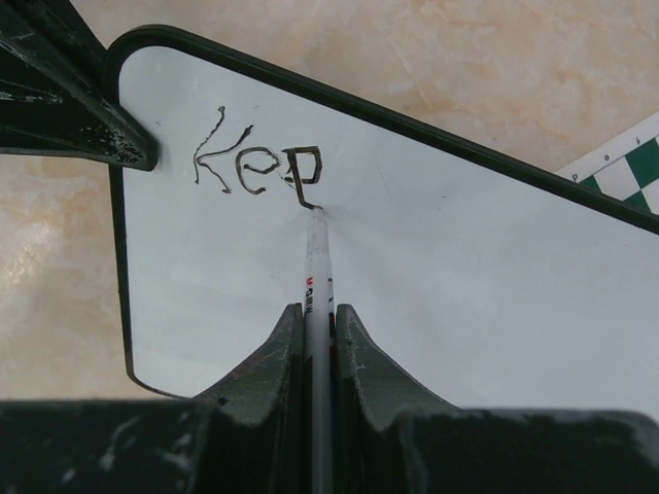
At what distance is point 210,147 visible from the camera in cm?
17.3

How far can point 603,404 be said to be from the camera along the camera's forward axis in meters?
0.26

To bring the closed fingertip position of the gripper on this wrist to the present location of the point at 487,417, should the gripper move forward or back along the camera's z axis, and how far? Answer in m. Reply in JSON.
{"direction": "back", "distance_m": 0.116}

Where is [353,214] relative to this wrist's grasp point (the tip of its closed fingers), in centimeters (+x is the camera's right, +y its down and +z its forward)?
(1.2, -3.5, 3.6)

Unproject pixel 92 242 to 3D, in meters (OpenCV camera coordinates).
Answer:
(-0.196, -0.004, 0.369)

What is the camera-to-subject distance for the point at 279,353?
0.307ft

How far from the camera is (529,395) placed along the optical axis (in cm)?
26.4

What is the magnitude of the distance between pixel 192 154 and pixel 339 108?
0.208ft

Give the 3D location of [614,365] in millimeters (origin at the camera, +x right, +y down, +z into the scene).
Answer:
(151, 63, 231)

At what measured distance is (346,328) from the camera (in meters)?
0.11

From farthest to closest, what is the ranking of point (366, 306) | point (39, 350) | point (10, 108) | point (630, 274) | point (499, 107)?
1. point (499, 107)
2. point (39, 350)
3. point (366, 306)
4. point (630, 274)
5. point (10, 108)

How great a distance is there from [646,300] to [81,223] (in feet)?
1.27

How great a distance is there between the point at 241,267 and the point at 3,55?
12.2 cm

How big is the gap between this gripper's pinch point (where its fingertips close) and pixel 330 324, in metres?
0.03

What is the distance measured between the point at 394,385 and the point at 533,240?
12.6 centimetres

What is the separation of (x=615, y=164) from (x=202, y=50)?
414mm

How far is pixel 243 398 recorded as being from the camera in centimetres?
6.9

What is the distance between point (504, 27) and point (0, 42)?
0.40m

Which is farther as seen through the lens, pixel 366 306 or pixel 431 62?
pixel 431 62

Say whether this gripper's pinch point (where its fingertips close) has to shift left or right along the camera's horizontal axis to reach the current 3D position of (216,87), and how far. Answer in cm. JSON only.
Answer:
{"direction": "left", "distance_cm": 3.7}

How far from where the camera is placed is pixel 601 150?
16.32 inches

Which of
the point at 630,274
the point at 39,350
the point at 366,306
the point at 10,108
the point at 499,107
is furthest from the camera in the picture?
the point at 499,107

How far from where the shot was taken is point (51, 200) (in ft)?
1.20

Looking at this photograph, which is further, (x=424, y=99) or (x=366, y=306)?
(x=424, y=99)

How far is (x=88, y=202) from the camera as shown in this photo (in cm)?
36.7

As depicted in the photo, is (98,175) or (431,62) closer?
(98,175)

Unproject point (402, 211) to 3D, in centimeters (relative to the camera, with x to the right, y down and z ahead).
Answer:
(2.9, -1.4, 18.0)
